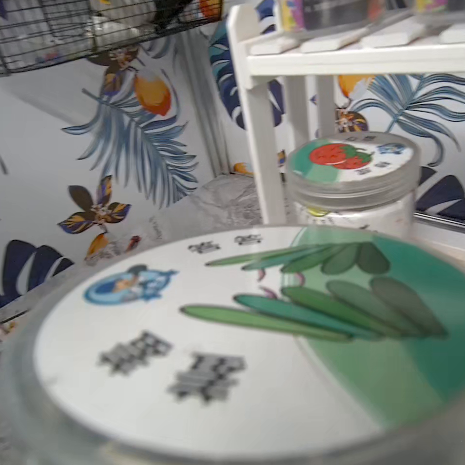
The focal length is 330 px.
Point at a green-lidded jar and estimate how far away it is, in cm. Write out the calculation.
Pixel: (352, 173)
Edge pixels: (286, 171), (415, 188)
Apparent size = √((415 − 286)² + (188 − 171)²) = 130 px
True size ≈ 7.7 cm
Distance from the camera = focal length × true size / apparent size = 330 × 7.7 / 130 = 19.5 cm
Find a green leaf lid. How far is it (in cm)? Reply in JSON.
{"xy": [258, 344], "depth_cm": 7.0}
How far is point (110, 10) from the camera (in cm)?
45.1
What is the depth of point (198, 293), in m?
0.088
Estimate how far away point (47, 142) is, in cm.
54.8
